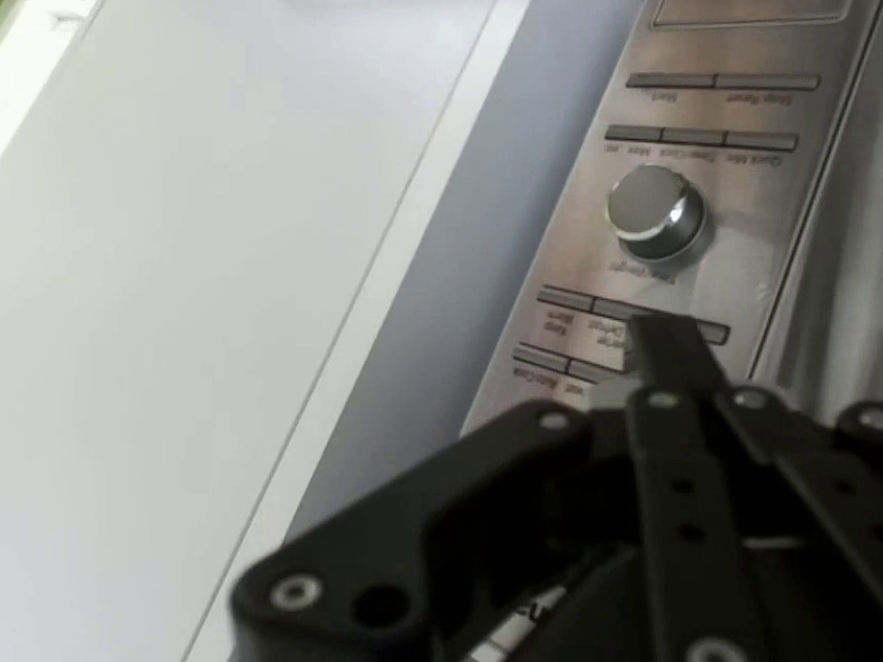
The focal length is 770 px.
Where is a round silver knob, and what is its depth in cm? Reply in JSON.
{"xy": [653, 208], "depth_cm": 23.1}
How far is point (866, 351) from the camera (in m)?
0.218
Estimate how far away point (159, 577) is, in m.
0.289
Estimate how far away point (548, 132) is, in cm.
32.9
